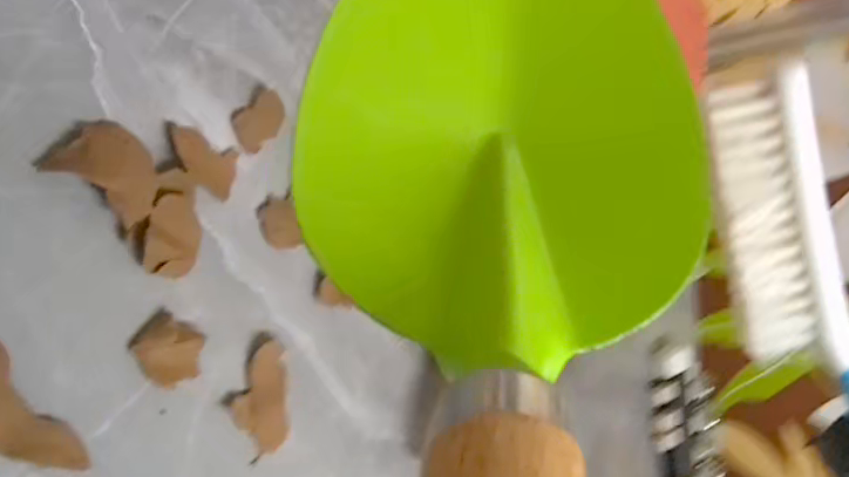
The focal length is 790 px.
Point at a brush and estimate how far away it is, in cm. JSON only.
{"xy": [787, 283], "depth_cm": 23.7}
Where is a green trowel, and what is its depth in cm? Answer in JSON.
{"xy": [497, 156], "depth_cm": 13.1}
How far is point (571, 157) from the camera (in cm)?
13.3
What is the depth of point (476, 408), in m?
0.097
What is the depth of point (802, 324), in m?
0.237
